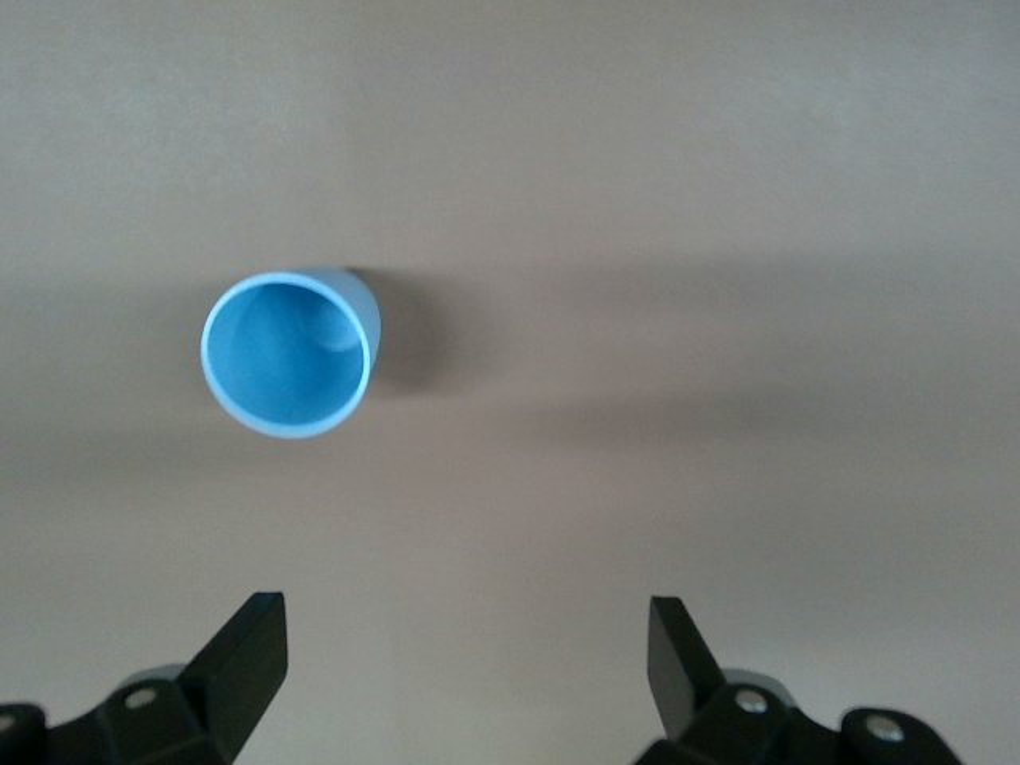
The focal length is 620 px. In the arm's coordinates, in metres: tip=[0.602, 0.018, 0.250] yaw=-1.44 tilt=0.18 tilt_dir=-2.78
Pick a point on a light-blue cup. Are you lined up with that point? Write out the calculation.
Light-blue cup: pixel (289, 335)
Going straight down, the gripper lands at: (476, 366)
Gap right in the image ≈ -0.114 m
Gap up in the image ≈ 0.026 m
Image right, in the arm's axes = (cos(yaw), sin(yaw)) = (cos(-1.44), sin(-1.44)) = (0.130, -0.991)
Image up, in the arm's axes = (-sin(yaw), cos(yaw)) = (0.991, 0.130)
Move = gap right × image right + gap up × image up = -0.114 × (0.130, -0.991) + 0.026 × (0.991, 0.130) = (0.011, 0.116) m
New position = tip + move = (0.602, 0.018) + (0.011, 0.116) = (0.613, 0.134) m
Length of the move = √(0.011² + 0.116²) = 0.117 m
Lined up (within 0.02 m)? 0.117 ≥ 0.02, so no
